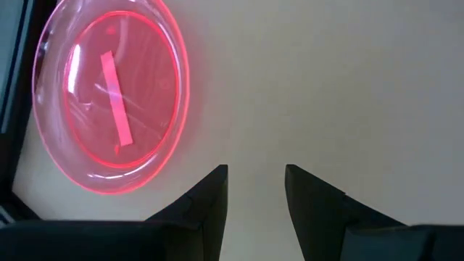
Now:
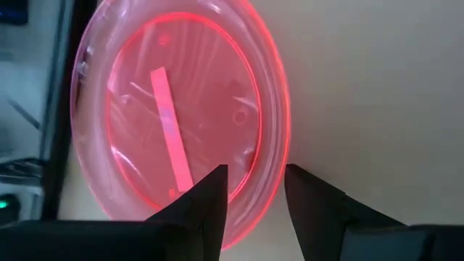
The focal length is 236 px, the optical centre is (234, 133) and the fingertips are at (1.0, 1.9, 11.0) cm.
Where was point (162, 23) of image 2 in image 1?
[109, 18]
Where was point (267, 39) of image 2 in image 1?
[176, 32]
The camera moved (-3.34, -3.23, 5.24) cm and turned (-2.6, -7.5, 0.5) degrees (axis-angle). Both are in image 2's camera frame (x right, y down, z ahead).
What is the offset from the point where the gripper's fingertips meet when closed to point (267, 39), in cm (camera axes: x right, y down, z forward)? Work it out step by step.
Same point in image 1: (176, 32)
Lens distortion: small
Without the rotation = (176, 32) rotated by (2.6, 7.5, -0.5) degrees = (206, 22)
Disparity in x = 206 - 267 = -61 px
Pixels from centre = 206 - 234 = -28 px
Depth = (focal length · move right - pixels from centre · move ahead) / disparity = (236 · (-3.34) - (-28) · 5.24) / (-61) = (-788.24 - (-146.72)) / (-61) = -641.52 / (-61) = 10.5 cm
Right of the camera = (x - centre x) · depth / focal length = (267 - 234) · 10.5 / 236 = 1.5 cm
Down from the camera = (y - centre y) · depth / focal length = (39 - 133) · 10.5 / 236 = -4.2 cm
Offset = (right, down, depth) - fingertips = (1.5, -4.2, 10.5) - (1.0, 1.9, 11.0) = (0.5, -6.1, -0.5) cm
Between the fingers? no
